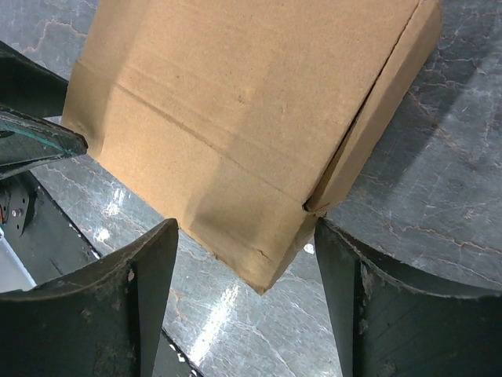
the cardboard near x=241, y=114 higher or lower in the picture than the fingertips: higher
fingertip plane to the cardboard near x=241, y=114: 3 centimetres
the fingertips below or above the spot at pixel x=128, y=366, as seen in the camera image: above
